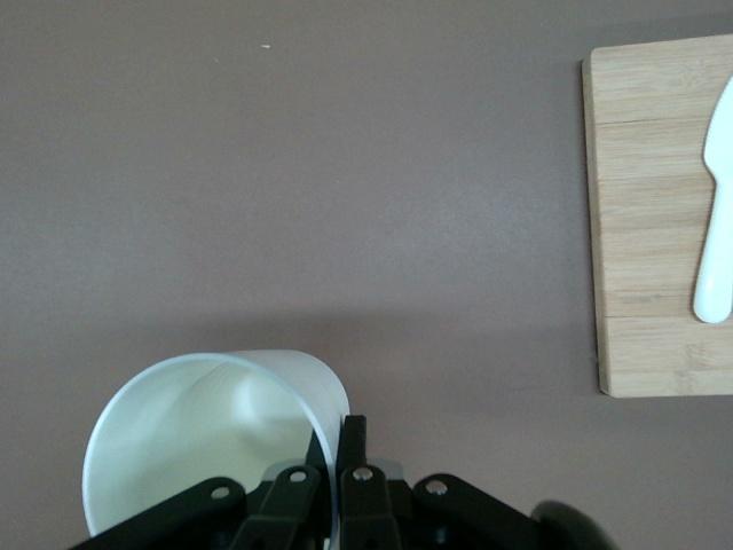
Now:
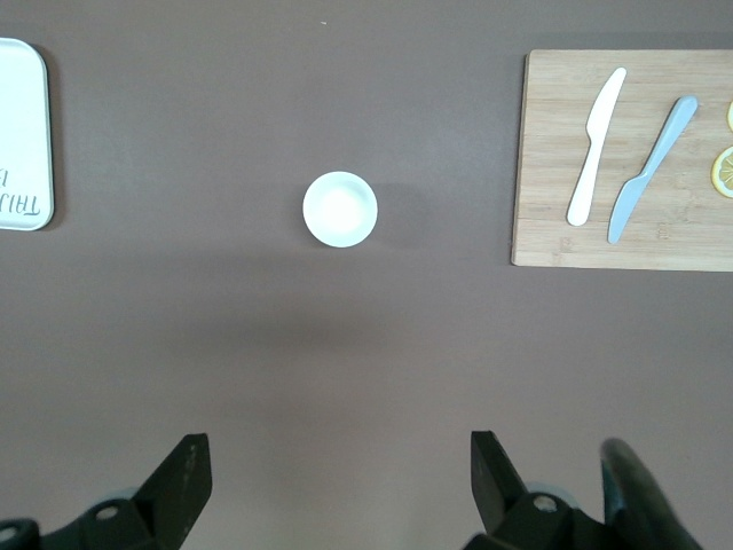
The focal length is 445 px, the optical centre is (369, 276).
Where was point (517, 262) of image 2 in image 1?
[613, 392]
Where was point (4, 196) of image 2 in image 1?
out of view
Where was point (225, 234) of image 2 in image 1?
[129, 373]
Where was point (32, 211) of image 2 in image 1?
out of view
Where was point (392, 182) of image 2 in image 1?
[388, 273]
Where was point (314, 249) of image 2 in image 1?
hidden
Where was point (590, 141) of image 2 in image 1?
[714, 180]
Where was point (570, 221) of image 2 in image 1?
[700, 316]
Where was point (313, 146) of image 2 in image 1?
[259, 226]
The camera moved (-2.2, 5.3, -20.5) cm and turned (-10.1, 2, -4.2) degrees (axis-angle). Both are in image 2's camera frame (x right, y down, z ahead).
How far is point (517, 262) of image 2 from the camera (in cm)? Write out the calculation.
In image 1: (613, 392)
Lens distortion: small
Corrected for the turn = (613, 392) rotated by (10.1, -2, 4.2) degrees = (580, 326)
Disparity in y = 326 − 262 = 64 px
Pixels from centre = 326 − 276 = 50 px
Depth = (focal length × move down − pixels from centre × move ahead) ÷ disparity = (445 × 5.3 − 50 × (-20.5)) ÷ 64 = (2358.5 − (-1025)) ÷ 64 = 3383.5 ÷ 64 = 52.9 cm
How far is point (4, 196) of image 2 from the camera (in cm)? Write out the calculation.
In image 1: out of view, so can't triangulate
Depth by eye ≈ 54.8 cm
